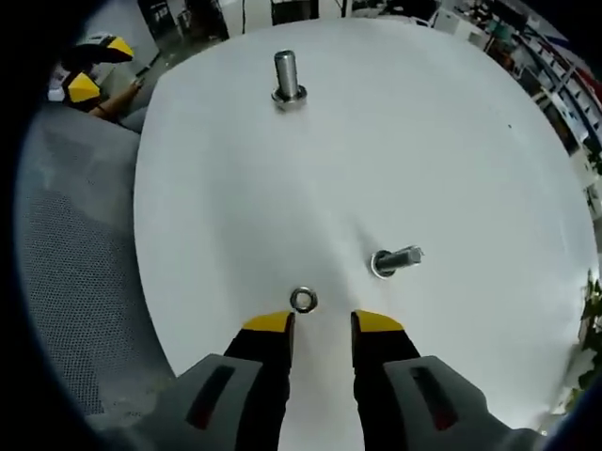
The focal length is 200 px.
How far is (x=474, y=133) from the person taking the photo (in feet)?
0.60

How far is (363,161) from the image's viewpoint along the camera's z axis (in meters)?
0.17

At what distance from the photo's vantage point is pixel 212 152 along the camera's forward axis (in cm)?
17.6

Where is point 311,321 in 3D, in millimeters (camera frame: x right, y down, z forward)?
(-2, 70, 132)

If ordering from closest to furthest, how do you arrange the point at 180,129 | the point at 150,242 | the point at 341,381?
the point at 341,381
the point at 150,242
the point at 180,129

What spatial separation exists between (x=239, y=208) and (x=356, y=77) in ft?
0.73

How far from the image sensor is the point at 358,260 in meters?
0.14

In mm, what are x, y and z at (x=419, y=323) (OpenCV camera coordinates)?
(83, 78, 127)

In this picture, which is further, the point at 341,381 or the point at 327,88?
the point at 327,88

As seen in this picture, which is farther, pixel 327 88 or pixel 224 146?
pixel 327 88

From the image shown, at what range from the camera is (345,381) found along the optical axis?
11.6cm

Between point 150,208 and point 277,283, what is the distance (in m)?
0.17

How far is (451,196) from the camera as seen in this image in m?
0.16

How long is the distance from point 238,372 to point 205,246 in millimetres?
120

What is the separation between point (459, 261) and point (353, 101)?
7.77 inches

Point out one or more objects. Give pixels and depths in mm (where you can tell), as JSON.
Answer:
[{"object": "white table", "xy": [451, 141], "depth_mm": 176}, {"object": "small metal washer", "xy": [302, 300], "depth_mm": 136}, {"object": "grey mesh chair", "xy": [66, 263]}, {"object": "steel threaded stud", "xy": [287, 77], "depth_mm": 149}]

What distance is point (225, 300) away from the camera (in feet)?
0.45

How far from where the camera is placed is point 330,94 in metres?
0.20
